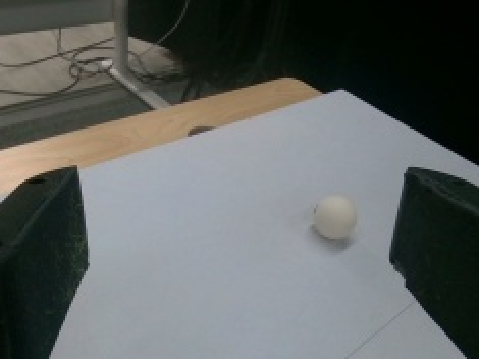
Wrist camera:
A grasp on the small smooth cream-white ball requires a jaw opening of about 0.04 m.
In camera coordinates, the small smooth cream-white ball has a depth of 0.40 m.
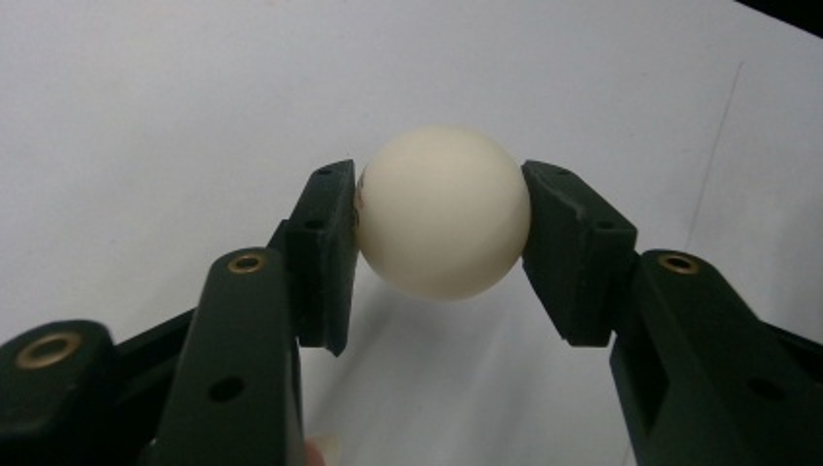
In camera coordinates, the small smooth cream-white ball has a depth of 0.10 m.
